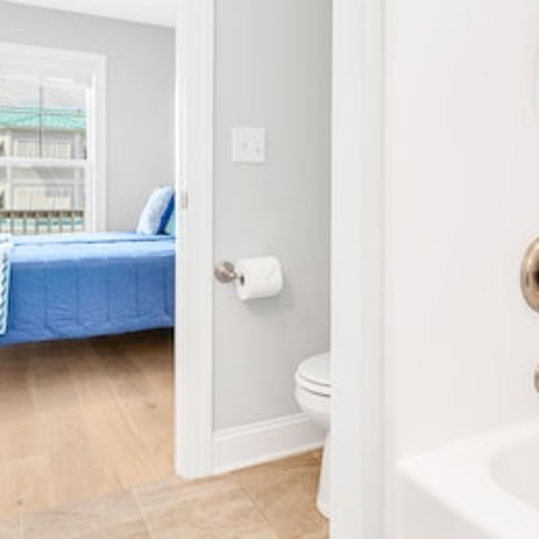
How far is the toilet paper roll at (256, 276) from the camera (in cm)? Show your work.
Endpoints: (236, 282), (284, 282)
Real size ~ 15.6 cm
Apparent size = 284 - 236 = 48 px
Focal length ~ 580 px
Distance = focal length * real size / apparent size = 580 * 15.6 / 48 = 188.5 cm
